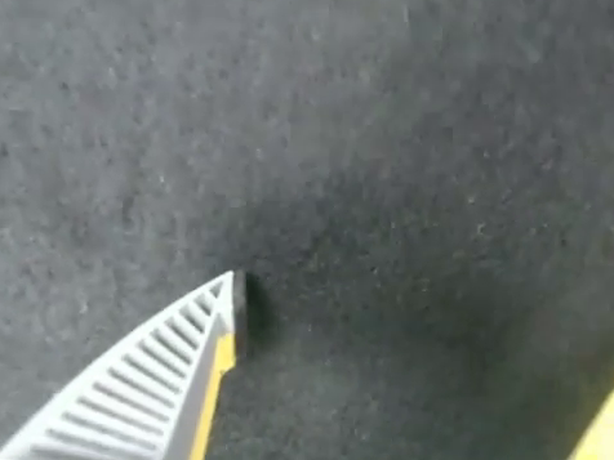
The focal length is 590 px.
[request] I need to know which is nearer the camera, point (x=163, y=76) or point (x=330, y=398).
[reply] Point (x=163, y=76), I think.
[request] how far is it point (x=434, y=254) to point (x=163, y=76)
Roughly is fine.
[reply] Around 7 centimetres, point to point.
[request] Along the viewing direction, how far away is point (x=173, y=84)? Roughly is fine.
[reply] Somewhere near 11 centimetres.
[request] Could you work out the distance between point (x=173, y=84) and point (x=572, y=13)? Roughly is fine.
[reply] Roughly 8 centimetres in a straight line.
